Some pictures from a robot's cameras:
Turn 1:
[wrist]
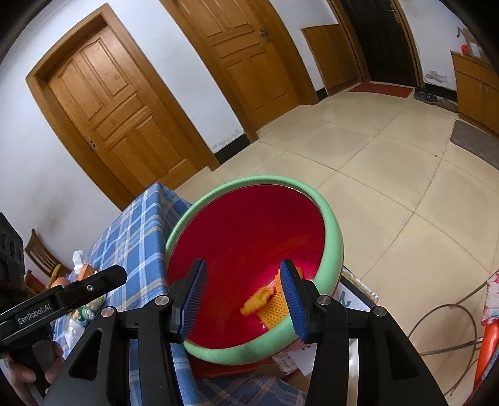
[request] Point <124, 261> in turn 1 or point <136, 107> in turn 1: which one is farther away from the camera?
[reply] Point <136, 107> in turn 1.
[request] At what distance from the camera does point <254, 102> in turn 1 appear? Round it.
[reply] Approximately 174 cm.
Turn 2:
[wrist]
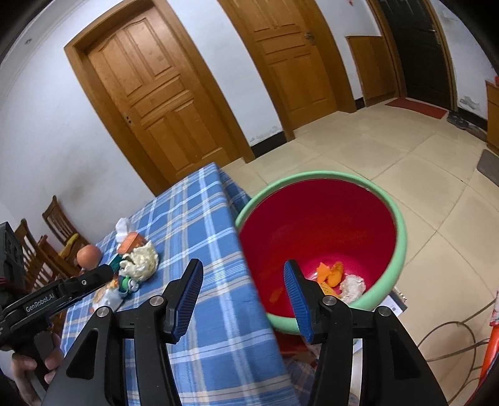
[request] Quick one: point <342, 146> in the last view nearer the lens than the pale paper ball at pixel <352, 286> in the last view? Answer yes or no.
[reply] No.
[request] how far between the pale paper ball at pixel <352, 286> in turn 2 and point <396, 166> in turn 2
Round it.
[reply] Approximately 102 cm.
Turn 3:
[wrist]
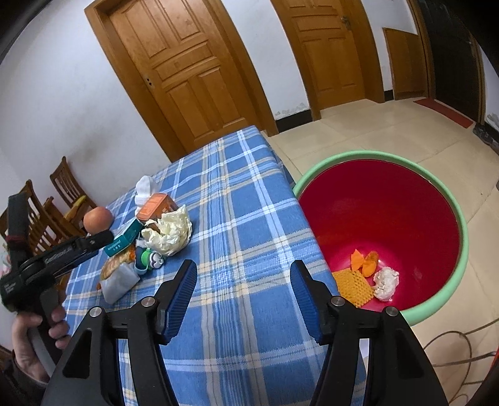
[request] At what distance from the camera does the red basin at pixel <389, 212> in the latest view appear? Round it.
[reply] Approximately 27 cm.
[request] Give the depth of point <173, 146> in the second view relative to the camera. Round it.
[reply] Approximately 167 cm.
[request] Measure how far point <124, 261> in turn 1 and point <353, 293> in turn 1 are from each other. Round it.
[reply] Approximately 42 cm.
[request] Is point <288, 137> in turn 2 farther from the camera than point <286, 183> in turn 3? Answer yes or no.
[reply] Yes.
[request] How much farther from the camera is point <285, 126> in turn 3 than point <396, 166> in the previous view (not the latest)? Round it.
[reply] 66 cm.
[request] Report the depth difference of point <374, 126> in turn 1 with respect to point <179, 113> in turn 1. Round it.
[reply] Approximately -26 cm.
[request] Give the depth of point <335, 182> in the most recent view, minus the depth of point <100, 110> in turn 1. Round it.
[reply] -89 cm.
